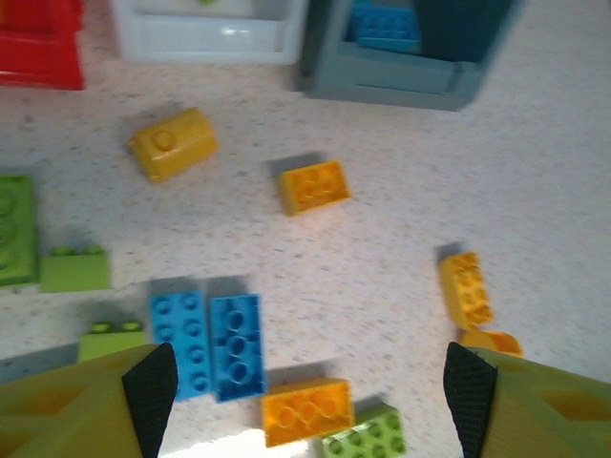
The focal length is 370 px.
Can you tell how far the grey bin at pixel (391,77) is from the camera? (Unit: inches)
About 11.0 in from the camera.
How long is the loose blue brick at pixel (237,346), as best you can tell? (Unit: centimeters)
Somewhere around 6.3 cm.
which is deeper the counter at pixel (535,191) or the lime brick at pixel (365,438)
That would be the counter.
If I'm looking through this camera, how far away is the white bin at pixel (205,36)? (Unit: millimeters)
It's roughly 238 mm from the lens.
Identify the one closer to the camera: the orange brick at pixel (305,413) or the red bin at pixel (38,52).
The red bin is in front.
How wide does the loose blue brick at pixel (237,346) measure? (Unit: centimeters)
I'd estimate 3.1 cm.
